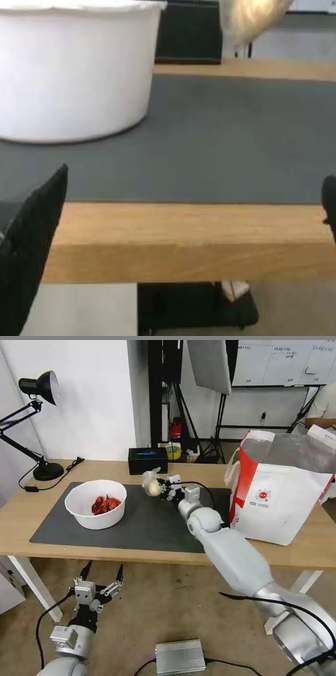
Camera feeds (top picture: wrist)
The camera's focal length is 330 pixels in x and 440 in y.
[request] Please determine whether the spot at pixel column 164, row 95 is closer to the camera than the spot at pixel column 55, row 81.
[reply] no
[request] What's the depth of the spot at pixel column 48, row 111 in this frame? Answer in millimeters. Digits only.
[reply] 293
[request] I need to know which is nearer the camera, the spot at pixel column 323, row 27 or the spot at pixel column 55, row 18.
[reply] spot at pixel column 55, row 18
